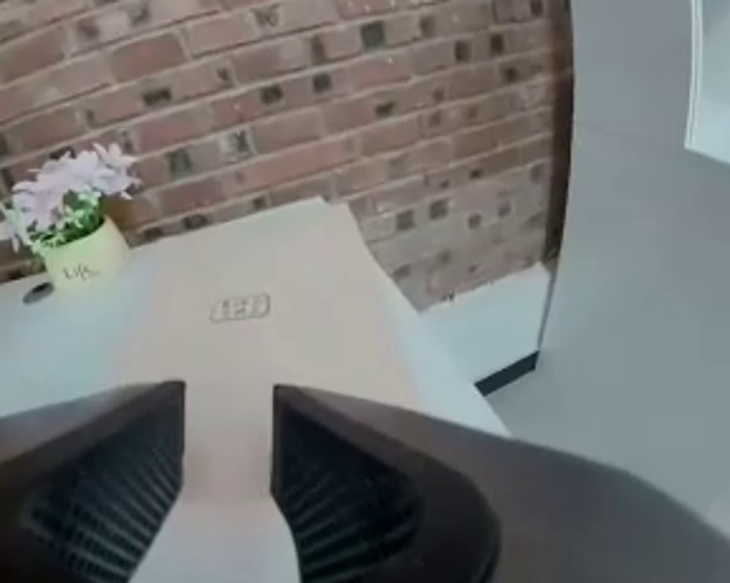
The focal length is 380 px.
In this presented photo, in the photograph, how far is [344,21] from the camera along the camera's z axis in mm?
497

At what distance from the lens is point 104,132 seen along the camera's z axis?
429 millimetres

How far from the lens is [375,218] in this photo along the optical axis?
719mm

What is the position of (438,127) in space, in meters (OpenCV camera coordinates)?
(0.144, -0.286, 0.671)

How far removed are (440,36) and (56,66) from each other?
62.0cm

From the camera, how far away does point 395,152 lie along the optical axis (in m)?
0.66

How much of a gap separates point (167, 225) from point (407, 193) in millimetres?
439

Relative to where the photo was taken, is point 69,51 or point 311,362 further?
point 69,51

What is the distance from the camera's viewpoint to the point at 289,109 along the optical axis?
1.760ft

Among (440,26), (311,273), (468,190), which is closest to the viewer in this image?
(311,273)

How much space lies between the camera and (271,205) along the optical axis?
0.61 metres

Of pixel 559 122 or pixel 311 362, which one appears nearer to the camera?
pixel 311 362

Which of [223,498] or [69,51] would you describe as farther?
[69,51]

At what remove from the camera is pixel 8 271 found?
47.0cm

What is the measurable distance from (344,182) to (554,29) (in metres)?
0.54

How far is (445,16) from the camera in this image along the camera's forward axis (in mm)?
562

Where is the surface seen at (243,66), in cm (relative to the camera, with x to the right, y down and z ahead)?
(-16.0, -32.4, 46.9)

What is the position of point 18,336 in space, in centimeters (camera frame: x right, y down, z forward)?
(-43.2, 8.6, 36.8)

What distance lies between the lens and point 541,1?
24.65 inches

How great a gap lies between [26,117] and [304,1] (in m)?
0.46

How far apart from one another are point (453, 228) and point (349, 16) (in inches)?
18.40

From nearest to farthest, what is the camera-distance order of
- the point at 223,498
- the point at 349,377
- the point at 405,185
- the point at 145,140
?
1. the point at 223,498
2. the point at 349,377
3. the point at 145,140
4. the point at 405,185

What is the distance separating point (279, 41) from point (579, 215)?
0.71 metres
